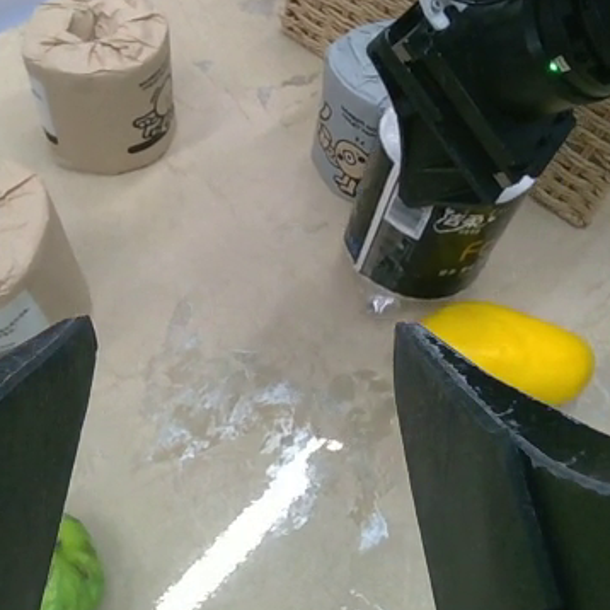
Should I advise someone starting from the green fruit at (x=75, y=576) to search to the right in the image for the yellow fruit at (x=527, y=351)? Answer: Yes
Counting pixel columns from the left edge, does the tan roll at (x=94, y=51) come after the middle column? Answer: No
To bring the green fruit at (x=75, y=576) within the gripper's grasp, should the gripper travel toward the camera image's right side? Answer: No
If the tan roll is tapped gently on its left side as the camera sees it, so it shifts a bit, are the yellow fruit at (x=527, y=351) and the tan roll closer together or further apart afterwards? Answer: Closer together
